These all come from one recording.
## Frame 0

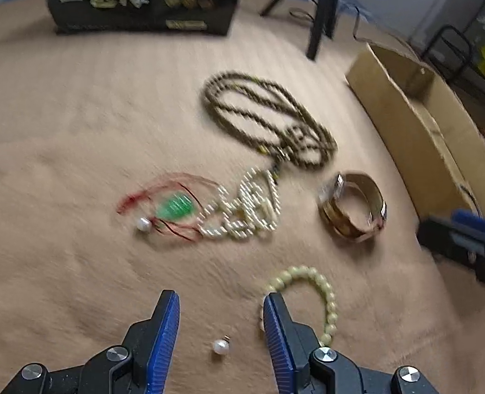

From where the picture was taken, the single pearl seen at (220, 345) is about 15 cm away.
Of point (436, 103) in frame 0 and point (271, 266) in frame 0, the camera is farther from point (436, 103) in frame 0.
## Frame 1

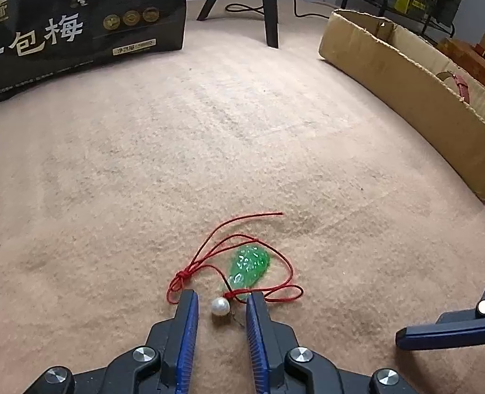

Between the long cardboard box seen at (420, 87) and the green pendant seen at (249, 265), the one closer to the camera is the green pendant.
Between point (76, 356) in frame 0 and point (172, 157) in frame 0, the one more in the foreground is point (76, 356) in frame 0.
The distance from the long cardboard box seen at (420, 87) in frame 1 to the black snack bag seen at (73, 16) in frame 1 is 33 cm.
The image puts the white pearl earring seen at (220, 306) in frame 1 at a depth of 12 cm.
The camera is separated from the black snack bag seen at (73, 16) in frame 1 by 20 cm.
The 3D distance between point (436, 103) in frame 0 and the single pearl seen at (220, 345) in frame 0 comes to 44 cm.
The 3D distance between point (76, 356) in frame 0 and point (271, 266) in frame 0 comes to 14 cm.
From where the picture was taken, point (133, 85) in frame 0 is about 25 cm away.
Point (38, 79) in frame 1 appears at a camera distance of 22 cm.
